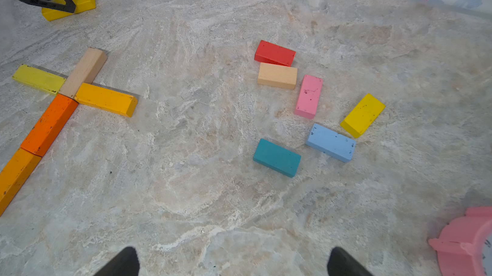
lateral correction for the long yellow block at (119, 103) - Left.
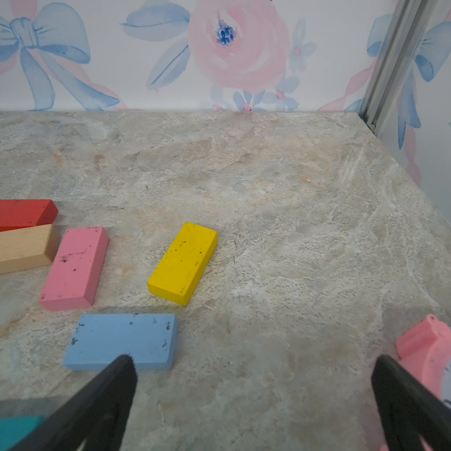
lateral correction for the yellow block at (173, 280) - Left.
